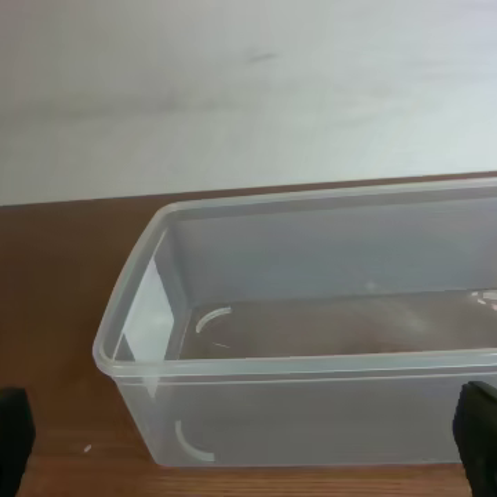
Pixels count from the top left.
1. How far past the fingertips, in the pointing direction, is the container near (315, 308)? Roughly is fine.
26 centimeters ahead.
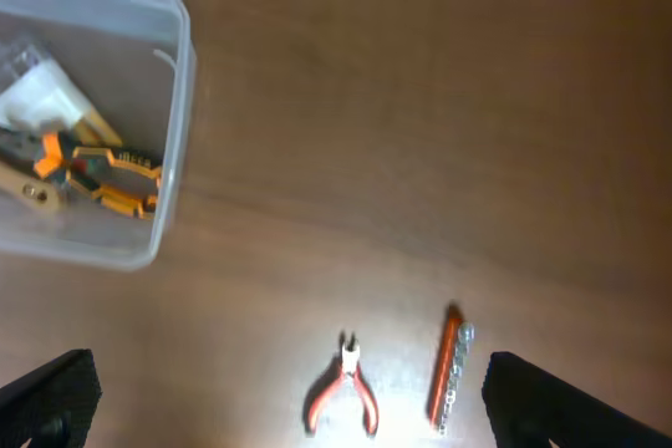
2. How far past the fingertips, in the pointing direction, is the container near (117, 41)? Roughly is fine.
31 centimeters ahead.
